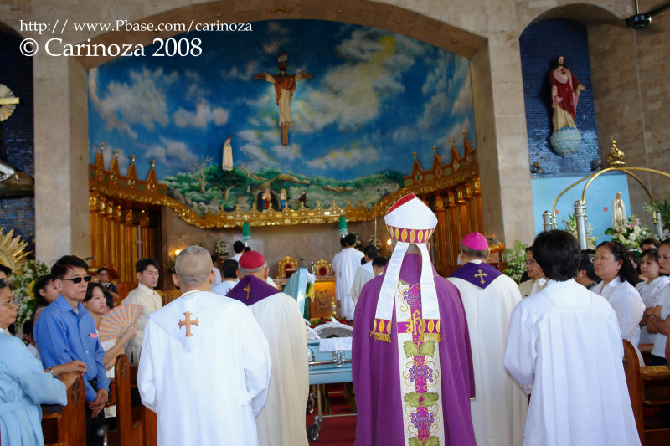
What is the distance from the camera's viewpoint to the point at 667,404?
12.5 ft

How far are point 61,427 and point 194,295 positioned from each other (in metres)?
1.20

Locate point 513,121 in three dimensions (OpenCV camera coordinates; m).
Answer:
(3.32, -1.88, 10.80)

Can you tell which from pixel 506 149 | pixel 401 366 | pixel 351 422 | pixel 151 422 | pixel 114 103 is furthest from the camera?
pixel 114 103

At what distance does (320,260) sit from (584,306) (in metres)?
12.9

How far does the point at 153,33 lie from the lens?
11328 mm

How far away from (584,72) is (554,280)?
10.4 m

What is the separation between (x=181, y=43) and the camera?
15672 millimetres

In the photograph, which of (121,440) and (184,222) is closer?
(121,440)

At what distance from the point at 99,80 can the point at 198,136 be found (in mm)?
3767

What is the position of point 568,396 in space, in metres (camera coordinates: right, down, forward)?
(1.19, 0.88, 2.95)

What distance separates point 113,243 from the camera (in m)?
13.1

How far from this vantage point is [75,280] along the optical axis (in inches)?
160

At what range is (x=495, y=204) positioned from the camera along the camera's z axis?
1088 cm

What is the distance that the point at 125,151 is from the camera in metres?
13.8

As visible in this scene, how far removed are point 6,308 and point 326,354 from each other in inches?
96.9

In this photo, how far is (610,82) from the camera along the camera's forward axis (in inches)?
459

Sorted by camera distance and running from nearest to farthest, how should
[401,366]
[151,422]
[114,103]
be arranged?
[401,366] → [151,422] → [114,103]

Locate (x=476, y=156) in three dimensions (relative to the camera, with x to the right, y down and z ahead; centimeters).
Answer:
(297, -139, 1223)

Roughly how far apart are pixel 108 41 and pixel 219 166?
5864mm

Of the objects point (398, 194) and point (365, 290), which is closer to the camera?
point (365, 290)

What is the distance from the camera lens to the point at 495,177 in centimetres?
1086

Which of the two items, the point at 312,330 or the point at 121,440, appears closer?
the point at 121,440
